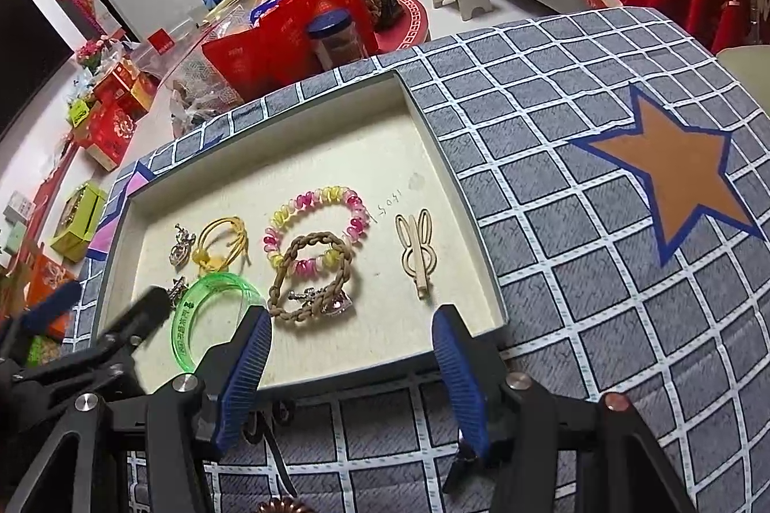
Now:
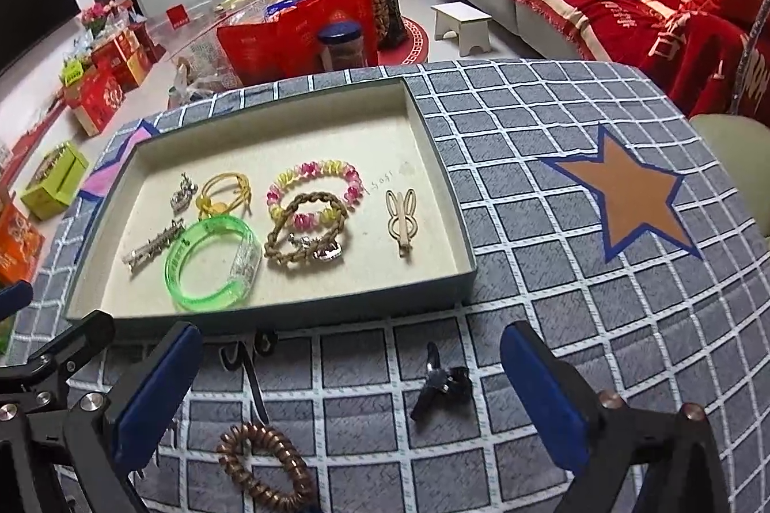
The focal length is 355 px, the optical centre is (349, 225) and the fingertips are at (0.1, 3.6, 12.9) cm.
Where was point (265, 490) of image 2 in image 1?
out of view
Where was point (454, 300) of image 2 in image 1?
[487, 345]
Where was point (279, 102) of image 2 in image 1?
[267, 122]
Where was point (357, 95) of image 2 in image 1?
[349, 99]
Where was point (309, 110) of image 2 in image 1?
[300, 127]
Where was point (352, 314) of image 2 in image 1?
[371, 375]
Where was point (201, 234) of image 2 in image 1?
[203, 294]
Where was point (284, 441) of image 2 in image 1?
out of view
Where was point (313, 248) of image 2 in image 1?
[317, 304]
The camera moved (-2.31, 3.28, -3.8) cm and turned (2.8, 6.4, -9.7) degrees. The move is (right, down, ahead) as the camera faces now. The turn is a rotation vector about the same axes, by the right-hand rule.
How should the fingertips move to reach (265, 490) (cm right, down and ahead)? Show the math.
In image 1: out of view, so can't triangulate
Depth by eye ≈ 14.1 cm
Right of the camera ≈ -4.3 cm
Down from the camera ≈ 13.6 cm
From the fingertips = (right, down, depth) - fingertips = (-4.3, 13.6, 14.1) - (0.1, 3.6, 12.9) = (-4.4, 10.0, 1.2) cm
Between the fingers? no
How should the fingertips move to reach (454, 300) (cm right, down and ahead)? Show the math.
In image 1: (487, 345)
Lens distortion: too large to triangulate
Depth by eye ≈ 19.4 cm
Right of the camera ≈ 6.0 cm
Down from the camera ≈ 4.3 cm
From the fingertips = (right, down, depth) - fingertips = (6.0, 4.3, 19.4) - (0.1, 3.6, 12.9) = (5.9, 0.7, 6.5) cm
Between the fingers? no
